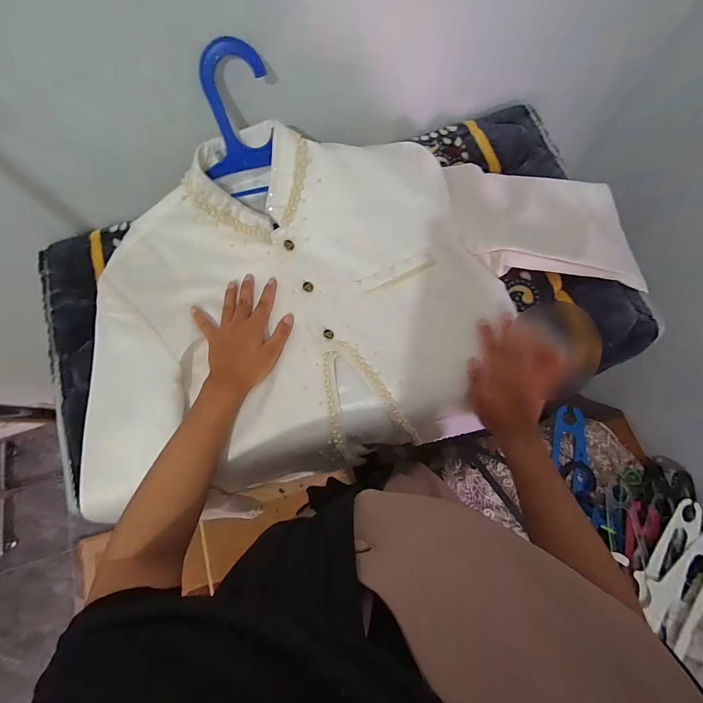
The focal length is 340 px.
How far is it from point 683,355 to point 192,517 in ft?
2.72

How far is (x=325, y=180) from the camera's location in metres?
0.44

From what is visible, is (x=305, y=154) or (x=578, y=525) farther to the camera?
(x=305, y=154)

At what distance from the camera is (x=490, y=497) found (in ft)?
2.58

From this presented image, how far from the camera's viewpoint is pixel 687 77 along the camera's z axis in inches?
18.62

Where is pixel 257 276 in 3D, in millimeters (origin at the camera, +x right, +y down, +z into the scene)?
(-131, -104, 473)

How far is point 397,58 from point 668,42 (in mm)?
417

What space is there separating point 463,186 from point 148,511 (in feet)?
1.75

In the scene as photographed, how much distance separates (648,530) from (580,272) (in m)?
0.61

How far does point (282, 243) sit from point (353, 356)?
0.18 metres

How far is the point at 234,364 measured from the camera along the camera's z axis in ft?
1.36

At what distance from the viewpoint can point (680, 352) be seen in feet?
2.00

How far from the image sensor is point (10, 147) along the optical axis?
42.6cm

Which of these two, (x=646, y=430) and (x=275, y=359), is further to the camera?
(x=646, y=430)

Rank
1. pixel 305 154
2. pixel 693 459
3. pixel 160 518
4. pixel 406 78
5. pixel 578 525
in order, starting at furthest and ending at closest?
pixel 693 459
pixel 406 78
pixel 305 154
pixel 578 525
pixel 160 518

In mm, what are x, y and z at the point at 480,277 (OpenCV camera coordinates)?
(162, -94, 429)

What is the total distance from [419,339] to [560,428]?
22.82 inches

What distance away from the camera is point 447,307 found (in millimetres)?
447

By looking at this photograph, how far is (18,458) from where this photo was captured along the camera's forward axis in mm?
1354

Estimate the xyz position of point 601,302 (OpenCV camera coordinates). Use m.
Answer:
(0.320, -0.062, 0.434)

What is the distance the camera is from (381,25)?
1.380 ft

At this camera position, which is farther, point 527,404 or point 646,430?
point 646,430

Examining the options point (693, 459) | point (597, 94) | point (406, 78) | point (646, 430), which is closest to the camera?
point (406, 78)
